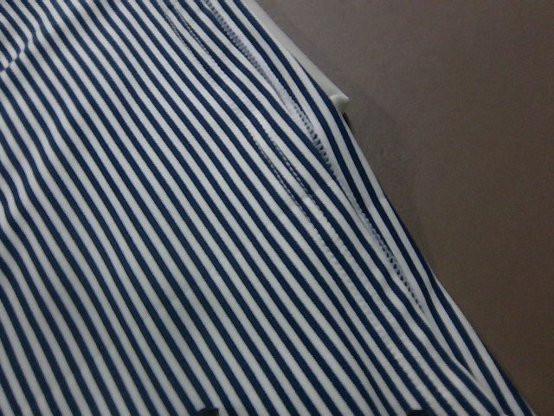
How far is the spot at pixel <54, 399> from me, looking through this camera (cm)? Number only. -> 15.7
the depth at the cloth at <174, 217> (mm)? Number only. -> 182
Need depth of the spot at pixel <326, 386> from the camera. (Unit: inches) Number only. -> 6.0
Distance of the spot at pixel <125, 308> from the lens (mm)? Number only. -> 170
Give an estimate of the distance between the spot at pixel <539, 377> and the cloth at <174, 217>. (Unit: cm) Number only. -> 16.4
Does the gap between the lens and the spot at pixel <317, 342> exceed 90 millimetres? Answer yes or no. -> yes
